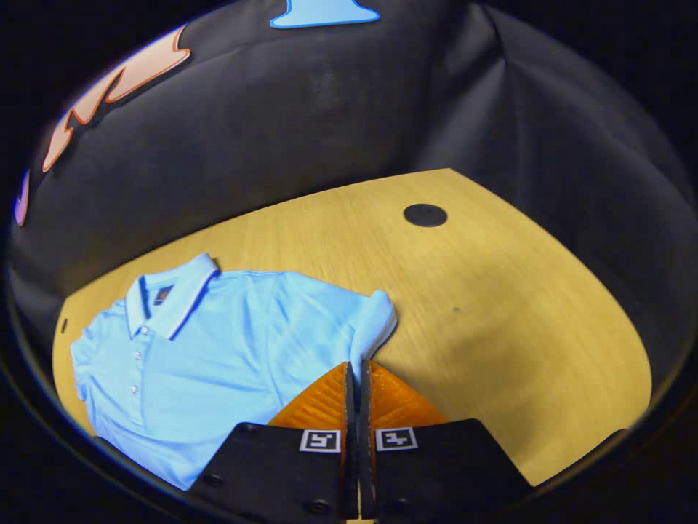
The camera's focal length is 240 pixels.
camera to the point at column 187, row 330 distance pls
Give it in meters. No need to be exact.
About 0.18 meters
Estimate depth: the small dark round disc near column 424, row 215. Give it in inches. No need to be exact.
About 10 inches
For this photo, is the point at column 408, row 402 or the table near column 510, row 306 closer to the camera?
The point at column 408, row 402
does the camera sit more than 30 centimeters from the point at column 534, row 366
Nope
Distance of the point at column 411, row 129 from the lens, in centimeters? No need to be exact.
About 33 centimeters
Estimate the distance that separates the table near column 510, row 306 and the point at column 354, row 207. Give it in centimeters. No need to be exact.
About 22 centimeters
